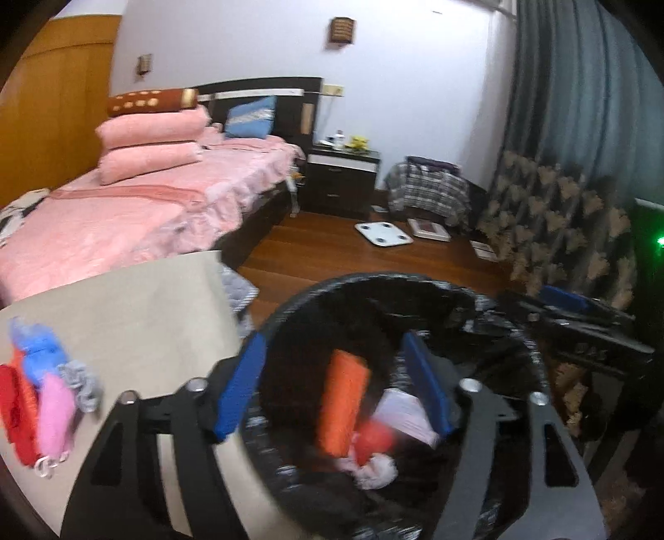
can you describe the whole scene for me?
a gripper with blue-padded fingers is held over a bin lined with a black bag, with a few items inside, next to a pale table with some colourful things on it. behind that is a bedroom with a wooden floor, a bed with pink bedding, a dark nightstand and long patterned curtains.
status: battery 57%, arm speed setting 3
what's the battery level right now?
57%
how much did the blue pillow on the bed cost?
can't tell from the photo
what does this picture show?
it shows a bedroom seen from a gripper's camera, with the gripper's fingers over a black-lined bin and a pink bed in the background.
depth from camera for the beige table near column 137, row 316
(in inches)
9.9 inches.
At what distance from the camera does the orange sponge-like block near column 342, row 403 appear, in inches?
10.8 inches.
